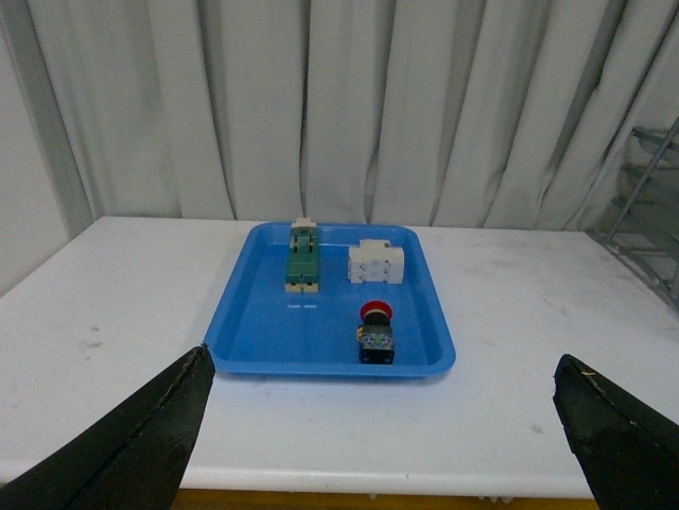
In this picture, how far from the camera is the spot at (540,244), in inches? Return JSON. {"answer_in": 28.2}
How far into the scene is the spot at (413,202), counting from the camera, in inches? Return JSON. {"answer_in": 28.3}
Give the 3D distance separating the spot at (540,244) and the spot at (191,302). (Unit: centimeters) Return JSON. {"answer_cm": 56.4}
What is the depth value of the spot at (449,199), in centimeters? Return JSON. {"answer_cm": 72.0}
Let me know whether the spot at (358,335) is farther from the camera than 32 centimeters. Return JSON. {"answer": true}
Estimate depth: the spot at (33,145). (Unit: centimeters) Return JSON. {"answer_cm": 60.1}
